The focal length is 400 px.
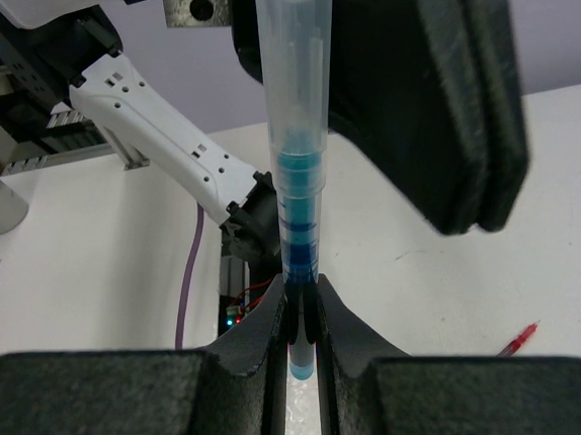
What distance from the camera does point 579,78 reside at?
0.673 m

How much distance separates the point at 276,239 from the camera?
43.8 centimetres

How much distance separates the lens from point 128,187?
2.284ft

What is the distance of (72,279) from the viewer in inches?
23.66

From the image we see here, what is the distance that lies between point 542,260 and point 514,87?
0.505 m

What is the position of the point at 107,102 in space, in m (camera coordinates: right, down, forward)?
(-0.172, -0.108, 0.382)

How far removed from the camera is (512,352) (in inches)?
16.20

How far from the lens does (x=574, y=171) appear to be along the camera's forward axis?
0.535 meters

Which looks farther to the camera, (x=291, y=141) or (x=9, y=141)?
(x=9, y=141)

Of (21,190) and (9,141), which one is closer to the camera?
(21,190)

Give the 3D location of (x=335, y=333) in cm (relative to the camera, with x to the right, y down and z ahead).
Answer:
(1.0, 2.7, 9.1)

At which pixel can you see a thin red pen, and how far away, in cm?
(518, 340), 41.6 cm

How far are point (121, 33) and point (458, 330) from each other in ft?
1.973

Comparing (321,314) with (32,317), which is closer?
(321,314)

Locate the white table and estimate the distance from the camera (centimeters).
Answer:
(572, 230), 48.4 centimeters

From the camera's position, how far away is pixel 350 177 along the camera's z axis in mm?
615

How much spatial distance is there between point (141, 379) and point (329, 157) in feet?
2.076

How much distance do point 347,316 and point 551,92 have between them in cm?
71.4

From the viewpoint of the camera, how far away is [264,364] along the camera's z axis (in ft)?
0.234
